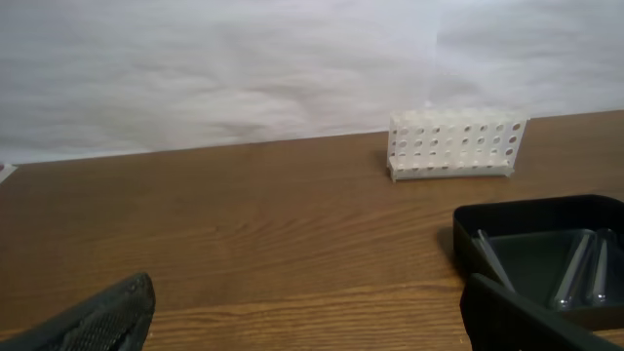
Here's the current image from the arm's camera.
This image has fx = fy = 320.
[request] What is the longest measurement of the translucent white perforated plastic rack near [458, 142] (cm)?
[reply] 19.4
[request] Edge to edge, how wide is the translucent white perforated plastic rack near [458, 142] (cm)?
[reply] 10.1
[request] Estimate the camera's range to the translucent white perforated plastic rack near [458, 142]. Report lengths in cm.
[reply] 46.2
